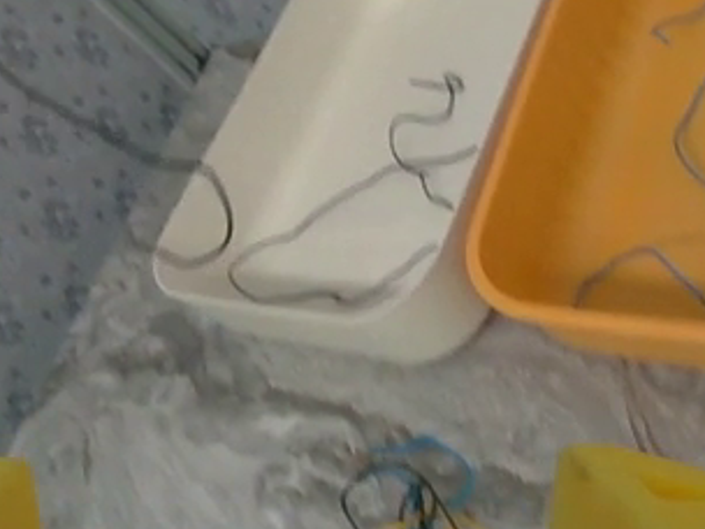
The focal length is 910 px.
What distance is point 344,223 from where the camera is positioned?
26.05 inches

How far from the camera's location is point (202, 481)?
617mm

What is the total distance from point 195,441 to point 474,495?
0.225m

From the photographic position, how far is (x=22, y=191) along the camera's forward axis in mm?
854

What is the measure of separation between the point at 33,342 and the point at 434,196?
453mm

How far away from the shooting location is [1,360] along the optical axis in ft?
2.751

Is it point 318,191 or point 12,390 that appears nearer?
point 318,191

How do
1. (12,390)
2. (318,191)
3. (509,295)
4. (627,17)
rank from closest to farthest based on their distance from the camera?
1. (509,295)
2. (627,17)
3. (318,191)
4. (12,390)

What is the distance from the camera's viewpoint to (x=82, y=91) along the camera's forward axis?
906 millimetres

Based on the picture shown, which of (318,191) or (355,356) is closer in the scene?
(355,356)

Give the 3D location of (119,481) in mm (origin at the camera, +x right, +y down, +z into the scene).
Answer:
(-169, 156, 667)

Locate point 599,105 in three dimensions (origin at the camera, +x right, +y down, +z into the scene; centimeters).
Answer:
(14.9, -9.7, 55.4)

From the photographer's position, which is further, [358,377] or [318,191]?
[318,191]

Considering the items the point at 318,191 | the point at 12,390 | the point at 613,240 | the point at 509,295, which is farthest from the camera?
the point at 12,390

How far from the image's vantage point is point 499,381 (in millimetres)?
520

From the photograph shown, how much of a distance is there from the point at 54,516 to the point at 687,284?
0.481m

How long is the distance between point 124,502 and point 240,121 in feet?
0.954

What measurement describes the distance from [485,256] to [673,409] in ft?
0.373

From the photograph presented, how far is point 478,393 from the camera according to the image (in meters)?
0.524

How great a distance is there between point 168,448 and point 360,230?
206mm

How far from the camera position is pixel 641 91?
21.87 inches

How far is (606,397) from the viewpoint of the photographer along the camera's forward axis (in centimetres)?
47.7

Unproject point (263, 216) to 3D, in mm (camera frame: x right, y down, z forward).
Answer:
(-71, -38, 711)
